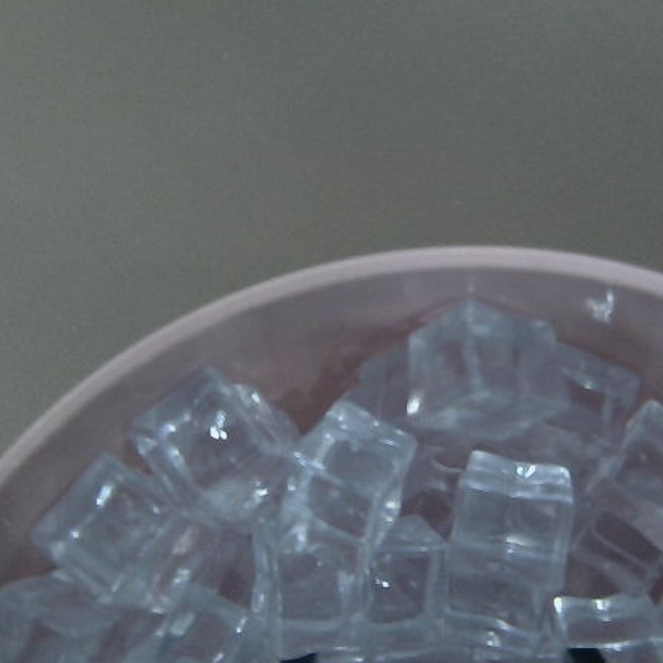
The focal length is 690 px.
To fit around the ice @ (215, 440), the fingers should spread 26 mm.
